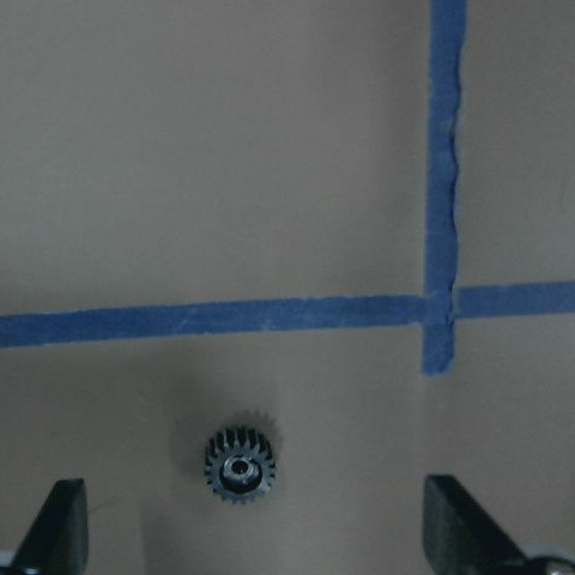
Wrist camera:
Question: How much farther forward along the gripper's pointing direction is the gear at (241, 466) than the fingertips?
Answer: Estimated 1.3 centimetres.

